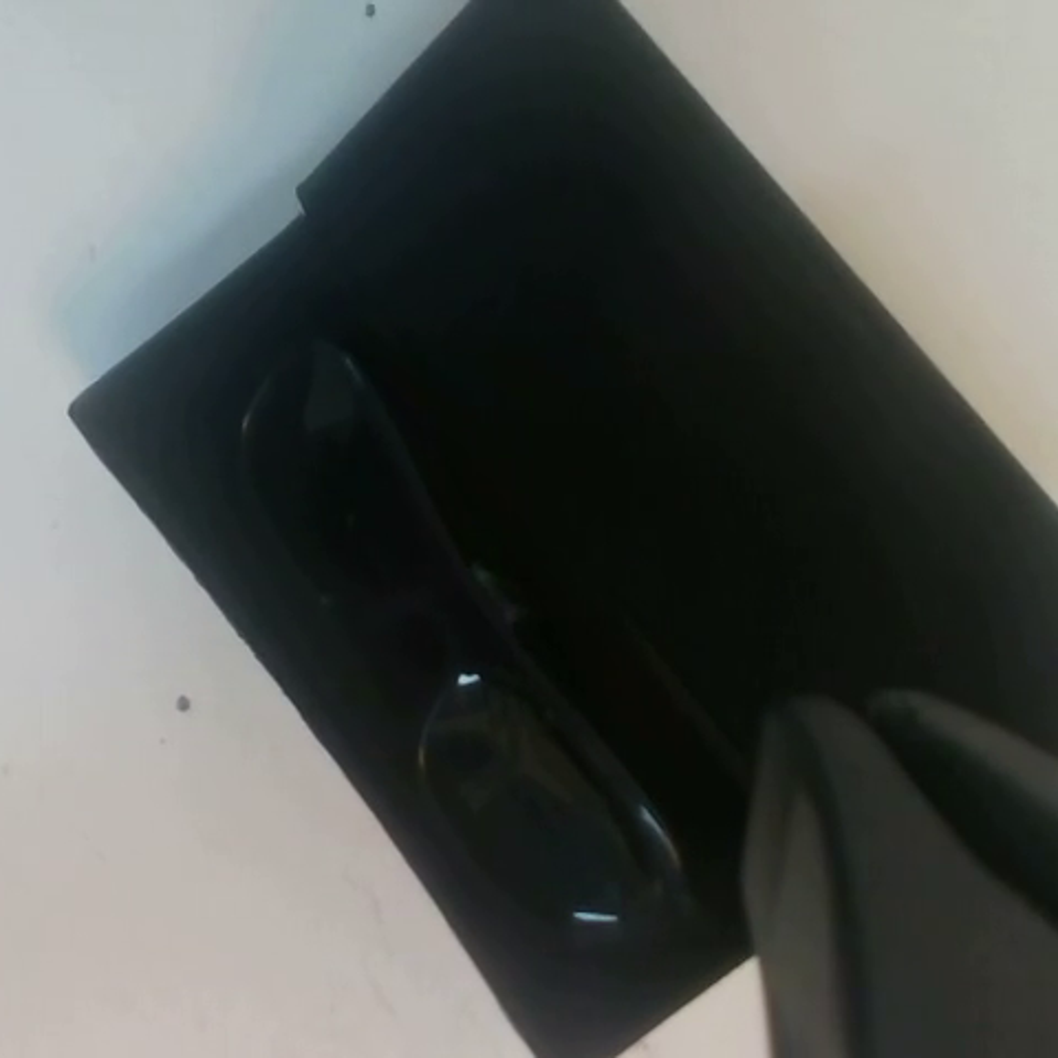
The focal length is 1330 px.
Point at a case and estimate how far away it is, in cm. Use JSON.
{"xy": [644, 508], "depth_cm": 24.7}
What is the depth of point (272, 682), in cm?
29.8
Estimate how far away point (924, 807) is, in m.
0.09
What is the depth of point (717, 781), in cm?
24.6
